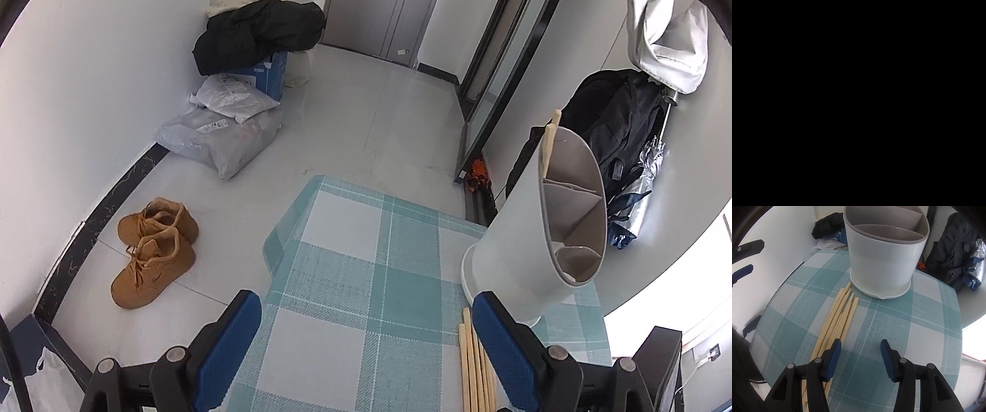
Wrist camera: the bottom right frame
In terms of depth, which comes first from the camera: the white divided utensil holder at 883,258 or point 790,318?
I'd say the white divided utensil holder at 883,258.
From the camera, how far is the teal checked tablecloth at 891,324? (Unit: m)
Somewhere near 0.142 m.
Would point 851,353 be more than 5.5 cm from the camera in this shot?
Yes.
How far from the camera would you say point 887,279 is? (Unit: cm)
Depth: 11.9 cm.
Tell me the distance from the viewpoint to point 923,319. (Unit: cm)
Estimated at 14.5 cm.
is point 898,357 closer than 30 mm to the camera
No.
